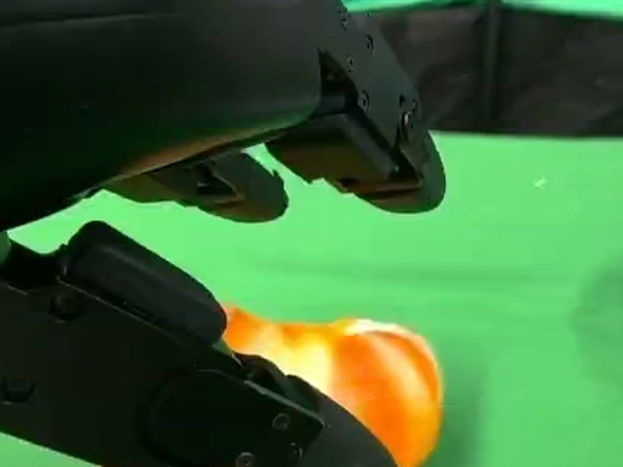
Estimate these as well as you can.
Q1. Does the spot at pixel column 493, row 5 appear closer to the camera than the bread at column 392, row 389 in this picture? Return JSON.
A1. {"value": false}

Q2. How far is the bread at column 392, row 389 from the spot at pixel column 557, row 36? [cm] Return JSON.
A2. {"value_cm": 82.8}

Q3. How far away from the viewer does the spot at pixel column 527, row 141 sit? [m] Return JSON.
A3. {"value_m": 0.487}

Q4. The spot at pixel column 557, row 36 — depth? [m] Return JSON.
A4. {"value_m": 0.829}

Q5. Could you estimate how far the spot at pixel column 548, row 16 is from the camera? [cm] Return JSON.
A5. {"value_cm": 82.4}

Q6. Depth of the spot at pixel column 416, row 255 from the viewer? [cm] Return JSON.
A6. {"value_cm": 30.2}

